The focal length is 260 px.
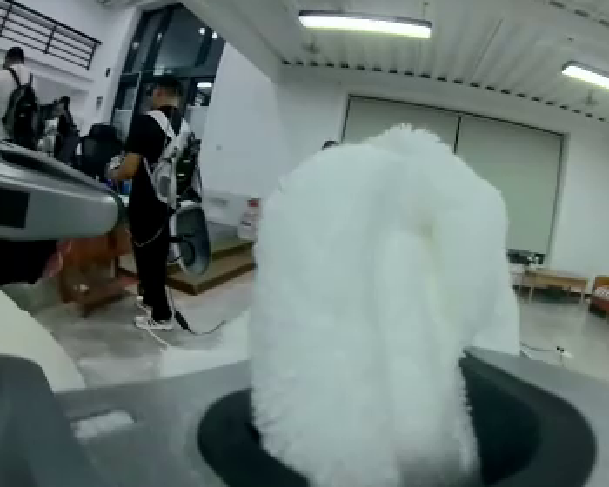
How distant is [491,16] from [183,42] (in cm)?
608.5

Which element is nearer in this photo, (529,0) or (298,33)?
(529,0)

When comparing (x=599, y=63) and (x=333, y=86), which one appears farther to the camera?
(x=333, y=86)

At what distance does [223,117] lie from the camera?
14.487 feet

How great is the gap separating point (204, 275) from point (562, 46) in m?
4.237

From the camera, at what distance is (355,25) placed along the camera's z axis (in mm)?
1825

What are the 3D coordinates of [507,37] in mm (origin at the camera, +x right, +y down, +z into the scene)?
(1810, -2026, 1561)

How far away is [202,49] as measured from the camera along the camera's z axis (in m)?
4.786

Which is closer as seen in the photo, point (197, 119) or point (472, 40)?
point (472, 40)

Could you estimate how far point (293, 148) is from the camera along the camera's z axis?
159.51 inches

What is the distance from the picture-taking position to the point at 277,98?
400.7 centimetres

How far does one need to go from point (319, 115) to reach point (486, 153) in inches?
104.55

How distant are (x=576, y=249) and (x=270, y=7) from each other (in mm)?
5275

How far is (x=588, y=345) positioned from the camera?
148.3cm

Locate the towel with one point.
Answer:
[373,298]

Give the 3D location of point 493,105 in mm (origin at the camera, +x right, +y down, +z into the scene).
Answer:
(2592, -2004, 2776)

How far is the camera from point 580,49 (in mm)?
1154

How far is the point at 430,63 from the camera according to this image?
2.611 m
